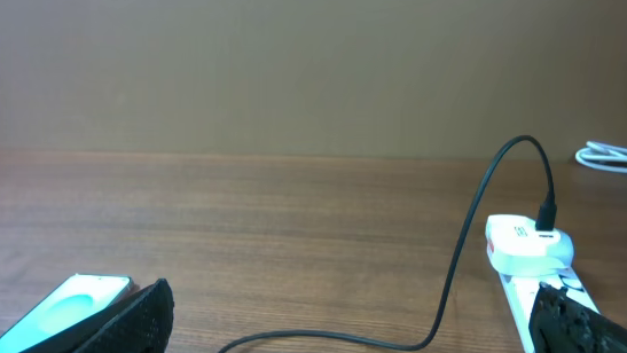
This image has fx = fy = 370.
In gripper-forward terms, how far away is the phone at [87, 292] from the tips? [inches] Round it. approx. 8 inches
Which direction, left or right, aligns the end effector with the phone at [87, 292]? left
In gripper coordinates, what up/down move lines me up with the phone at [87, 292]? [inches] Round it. 7 inches down
